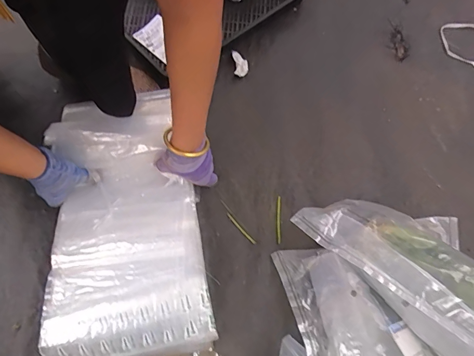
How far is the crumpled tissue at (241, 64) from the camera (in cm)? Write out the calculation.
Endpoints: (236, 51), (239, 77)
Actual size ≈ 5.7 cm
Size in pixels = sqrt((239 - 236)^2 + (77 - 51)^2) = 26 px
Focal length ≈ 370 px
Depth = focal length * actual size / size in pixels = 370 * 5.7 / 26 = 81.1 cm
